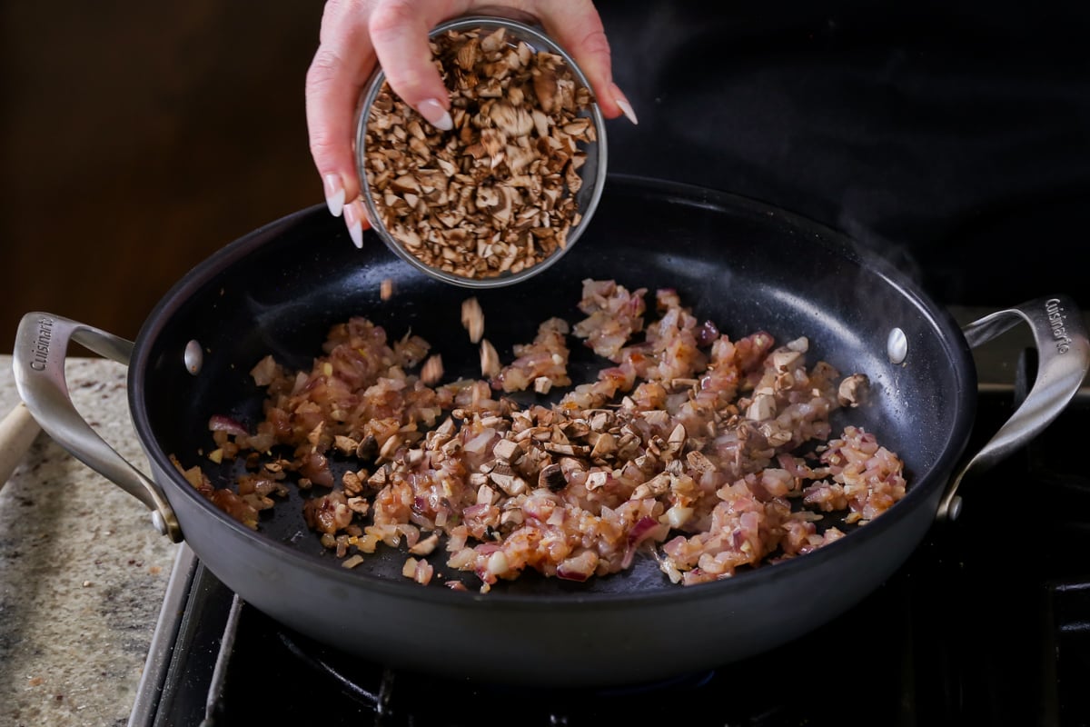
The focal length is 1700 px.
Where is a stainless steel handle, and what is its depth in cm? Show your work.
Location: (61, 409)
Opposite edges: (24, 315), (176, 542)
Size in the image = sqrt((176 - 24)**2 + (542 - 315)**2) = 273 px
True size ~ 9.0 cm
Distance from the camera = focal length * true size / size in the image = 1700 * 9.0 / 273 = 56.0 cm
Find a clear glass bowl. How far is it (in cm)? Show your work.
Location: (585, 171)
Opposite edges: (426, 273), (557, 44)
Size in the image = sqrt((557 - 426)**2 + (273 - 44)**2) = 264 px
True size ~ 9.9 cm
Distance from the camera = focal length * true size / size in the image = 1700 * 9.9 / 264 = 63.8 cm
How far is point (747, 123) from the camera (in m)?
0.743
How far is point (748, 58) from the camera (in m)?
0.731
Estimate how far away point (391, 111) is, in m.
0.617
